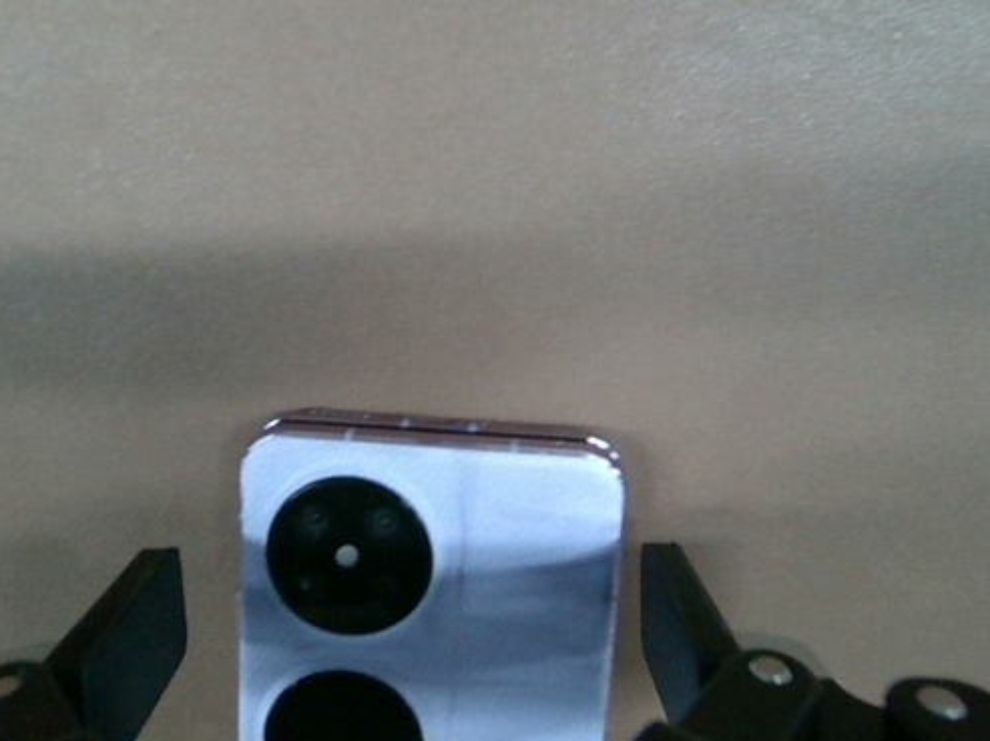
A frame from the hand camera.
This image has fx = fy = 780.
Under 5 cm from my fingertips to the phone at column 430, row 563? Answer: Yep
